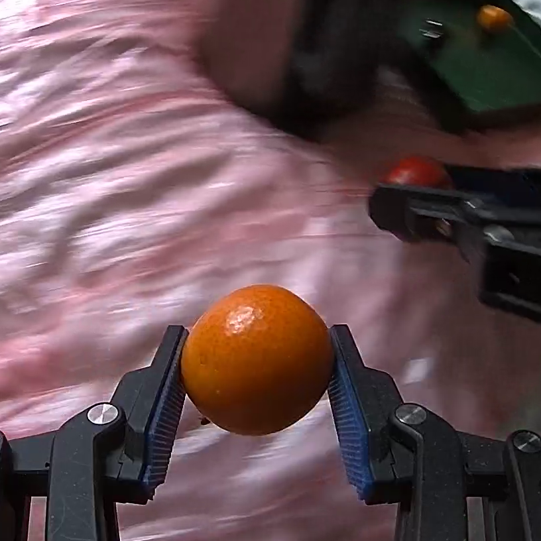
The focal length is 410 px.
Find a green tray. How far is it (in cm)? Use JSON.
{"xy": [514, 76], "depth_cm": 35.6}
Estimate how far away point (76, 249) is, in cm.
18.1
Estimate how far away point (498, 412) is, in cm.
16.8
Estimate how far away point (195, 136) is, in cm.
23.3
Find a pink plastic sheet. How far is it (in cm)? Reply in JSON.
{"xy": [105, 187], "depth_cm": 20.1}
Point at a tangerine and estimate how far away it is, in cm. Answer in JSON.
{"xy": [256, 357], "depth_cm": 9.1}
